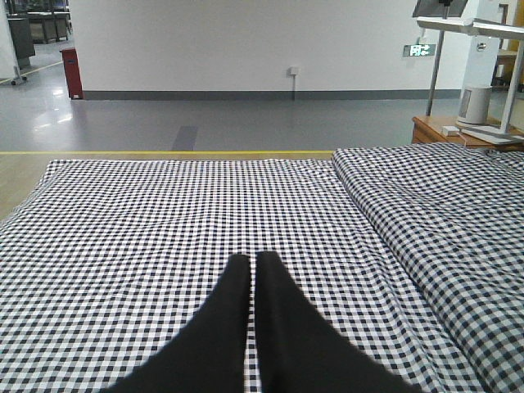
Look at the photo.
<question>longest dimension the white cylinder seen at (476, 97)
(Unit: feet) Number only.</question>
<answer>0.6</answer>
